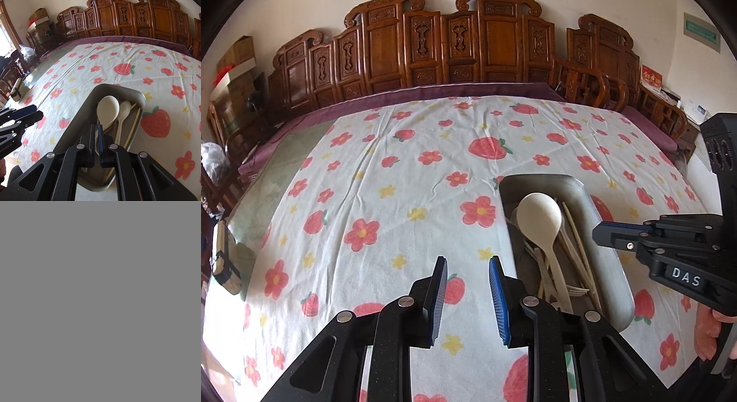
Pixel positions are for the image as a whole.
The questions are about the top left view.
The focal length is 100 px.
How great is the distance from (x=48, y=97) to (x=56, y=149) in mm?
245

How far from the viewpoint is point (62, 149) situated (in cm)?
16.7

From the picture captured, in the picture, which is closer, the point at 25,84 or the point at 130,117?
the point at 130,117

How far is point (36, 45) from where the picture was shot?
4.080 feet

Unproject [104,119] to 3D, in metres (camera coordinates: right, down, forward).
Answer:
(0.008, 0.040, 0.202)

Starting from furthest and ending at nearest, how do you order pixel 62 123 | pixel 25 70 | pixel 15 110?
pixel 25 70
pixel 62 123
pixel 15 110

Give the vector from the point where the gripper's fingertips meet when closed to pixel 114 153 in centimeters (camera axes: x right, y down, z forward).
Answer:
(1.7, 0.2, -5.7)

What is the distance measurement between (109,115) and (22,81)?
0.634 m

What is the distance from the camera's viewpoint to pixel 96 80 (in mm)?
329

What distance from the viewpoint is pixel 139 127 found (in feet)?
0.645

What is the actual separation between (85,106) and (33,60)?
175.0 cm

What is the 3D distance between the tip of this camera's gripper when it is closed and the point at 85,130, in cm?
9.9

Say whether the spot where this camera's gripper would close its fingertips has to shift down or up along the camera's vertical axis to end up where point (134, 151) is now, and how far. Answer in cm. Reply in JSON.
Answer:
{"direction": "down", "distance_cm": 6.2}

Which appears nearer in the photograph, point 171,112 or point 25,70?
point 171,112

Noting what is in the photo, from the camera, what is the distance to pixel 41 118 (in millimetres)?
143

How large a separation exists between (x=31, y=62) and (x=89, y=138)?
1834 millimetres

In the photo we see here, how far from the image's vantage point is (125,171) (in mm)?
48

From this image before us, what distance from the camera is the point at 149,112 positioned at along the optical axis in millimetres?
212

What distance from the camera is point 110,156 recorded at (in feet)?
0.227

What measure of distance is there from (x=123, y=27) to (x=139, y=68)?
987 mm

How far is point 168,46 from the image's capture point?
62.9 cm

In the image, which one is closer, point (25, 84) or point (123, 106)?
point (123, 106)

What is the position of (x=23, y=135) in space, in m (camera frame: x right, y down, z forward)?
(-0.282, 0.128, 0.247)

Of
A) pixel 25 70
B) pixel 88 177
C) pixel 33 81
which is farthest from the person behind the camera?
pixel 25 70

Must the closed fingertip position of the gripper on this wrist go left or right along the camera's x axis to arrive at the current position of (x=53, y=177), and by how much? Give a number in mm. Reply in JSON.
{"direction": "left", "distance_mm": 28}

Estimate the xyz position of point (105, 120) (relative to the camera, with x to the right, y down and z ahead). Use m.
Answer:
(0.011, 0.043, 0.200)

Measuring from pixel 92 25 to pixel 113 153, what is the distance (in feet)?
4.880
